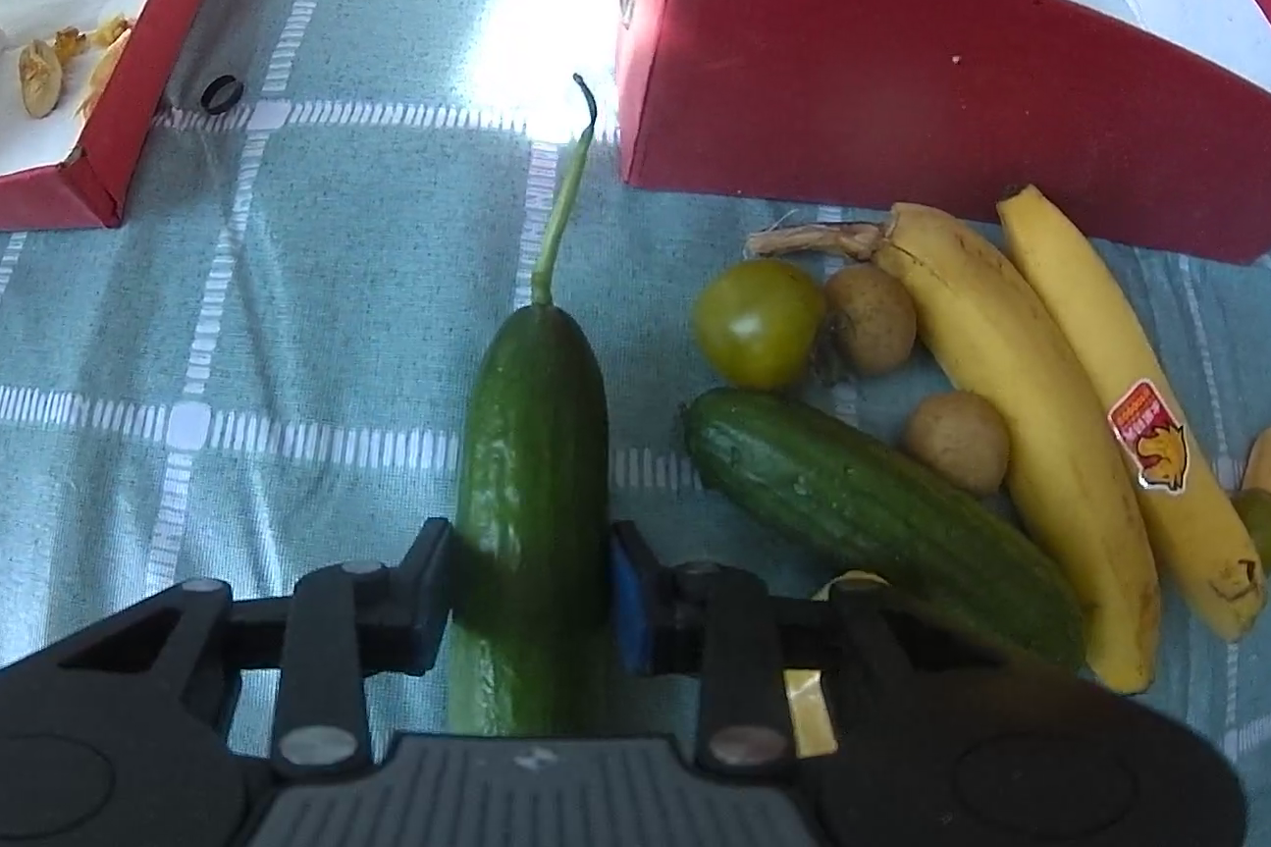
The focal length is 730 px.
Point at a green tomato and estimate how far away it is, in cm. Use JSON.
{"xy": [759, 323], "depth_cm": 16.5}
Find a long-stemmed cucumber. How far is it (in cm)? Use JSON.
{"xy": [533, 442], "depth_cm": 14.0}
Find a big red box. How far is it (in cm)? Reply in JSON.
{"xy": [950, 59], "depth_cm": 14.4}
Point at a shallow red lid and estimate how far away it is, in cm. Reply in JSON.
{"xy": [162, 5], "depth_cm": 20.2}
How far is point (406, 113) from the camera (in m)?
0.22
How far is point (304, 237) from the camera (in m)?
0.20
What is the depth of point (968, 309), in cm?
17.0
